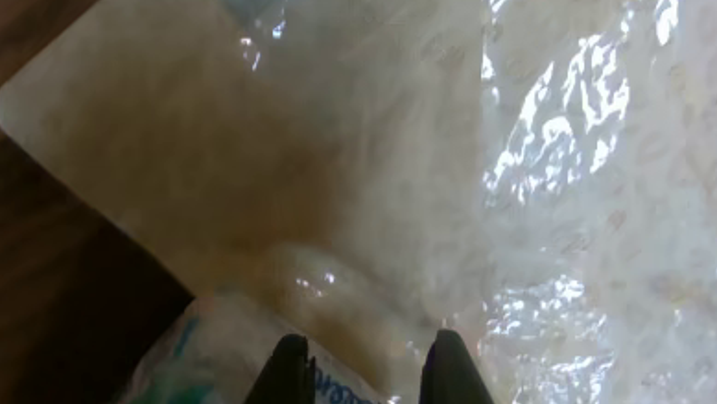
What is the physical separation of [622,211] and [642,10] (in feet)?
0.125

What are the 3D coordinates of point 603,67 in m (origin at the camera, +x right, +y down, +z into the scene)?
(0.046, -0.025, 0.112)

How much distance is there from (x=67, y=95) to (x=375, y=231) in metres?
0.068

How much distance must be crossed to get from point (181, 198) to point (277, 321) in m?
0.032

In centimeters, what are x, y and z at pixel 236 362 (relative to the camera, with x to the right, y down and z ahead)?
(-2.3, 2.9, 11.2)

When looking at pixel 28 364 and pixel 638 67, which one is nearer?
pixel 638 67

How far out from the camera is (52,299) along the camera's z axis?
0.131 m

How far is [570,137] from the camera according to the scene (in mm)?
115

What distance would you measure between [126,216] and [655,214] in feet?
0.351

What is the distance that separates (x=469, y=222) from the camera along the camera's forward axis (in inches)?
4.66

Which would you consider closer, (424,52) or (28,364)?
(424,52)

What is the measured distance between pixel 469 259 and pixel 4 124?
3.87 inches

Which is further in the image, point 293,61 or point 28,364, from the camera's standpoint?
point 28,364

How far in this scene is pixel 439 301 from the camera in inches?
4.80

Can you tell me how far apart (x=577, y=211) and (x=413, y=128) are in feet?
0.118

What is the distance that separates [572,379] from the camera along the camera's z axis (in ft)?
0.410

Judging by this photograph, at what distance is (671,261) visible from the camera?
121 millimetres

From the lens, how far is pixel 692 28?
0.361 ft

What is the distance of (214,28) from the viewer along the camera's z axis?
11.2 cm

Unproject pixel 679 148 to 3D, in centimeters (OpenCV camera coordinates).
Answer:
(6.1, -1.0, 11.5)

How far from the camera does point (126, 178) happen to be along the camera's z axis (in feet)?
0.403
